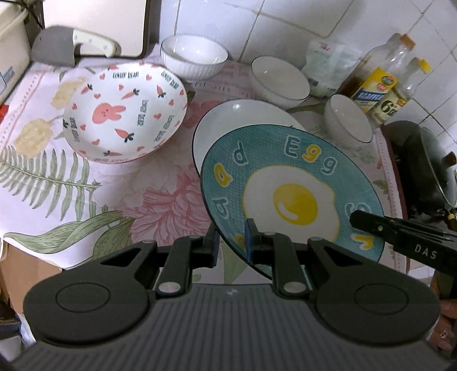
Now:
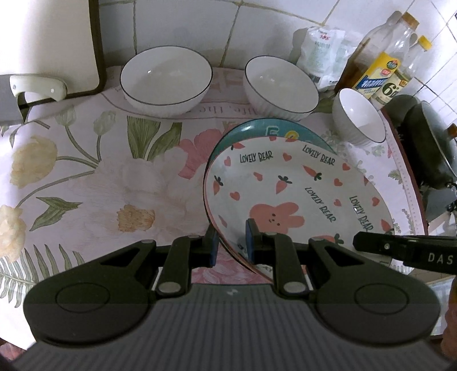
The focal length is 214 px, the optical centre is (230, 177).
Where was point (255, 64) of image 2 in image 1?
[261, 61]
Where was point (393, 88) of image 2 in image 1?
[391, 106]
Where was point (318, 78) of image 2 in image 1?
[317, 82]
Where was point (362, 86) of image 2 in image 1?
[358, 98]
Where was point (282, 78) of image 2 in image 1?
[284, 76]
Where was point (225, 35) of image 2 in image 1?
[244, 36]
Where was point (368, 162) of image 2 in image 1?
hidden
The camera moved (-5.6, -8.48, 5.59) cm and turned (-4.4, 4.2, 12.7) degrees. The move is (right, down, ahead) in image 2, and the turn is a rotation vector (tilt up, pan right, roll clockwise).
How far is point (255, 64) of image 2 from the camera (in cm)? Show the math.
In image 1: (261, 61)
Lens distortion: too large to triangulate
Depth: about 29.4 cm
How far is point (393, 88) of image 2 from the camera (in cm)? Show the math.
In image 1: (391, 106)
Lens distortion: too large to triangulate
Depth: about 35.2 cm
